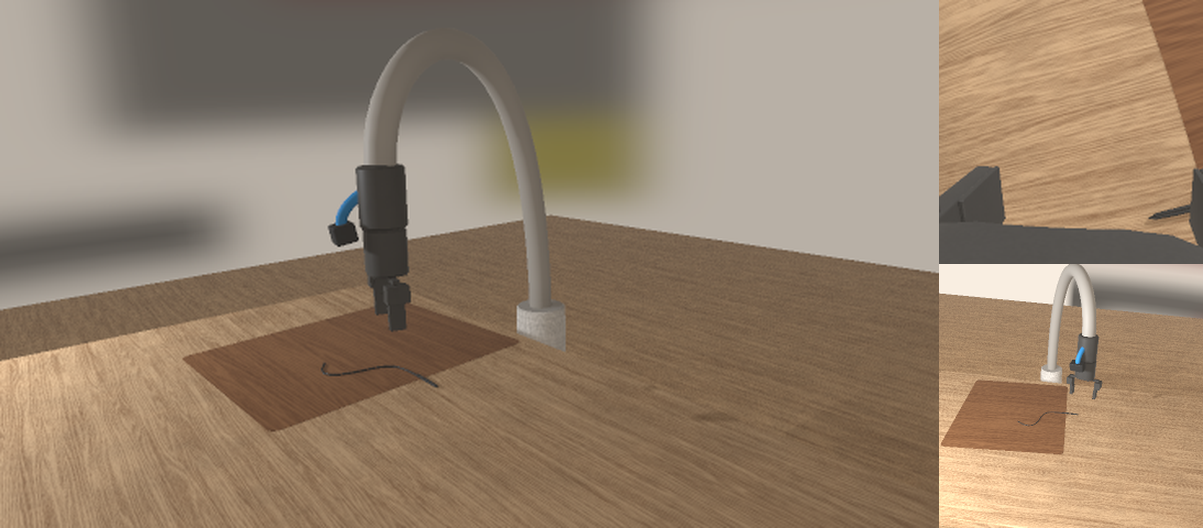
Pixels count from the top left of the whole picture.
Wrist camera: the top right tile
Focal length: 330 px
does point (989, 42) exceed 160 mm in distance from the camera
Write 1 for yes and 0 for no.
1
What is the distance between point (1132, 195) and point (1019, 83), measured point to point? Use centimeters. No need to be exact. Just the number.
11
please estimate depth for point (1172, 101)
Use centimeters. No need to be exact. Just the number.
21
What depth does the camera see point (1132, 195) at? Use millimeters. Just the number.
233
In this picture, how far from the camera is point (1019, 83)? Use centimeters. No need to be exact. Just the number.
23
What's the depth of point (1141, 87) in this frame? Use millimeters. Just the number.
216
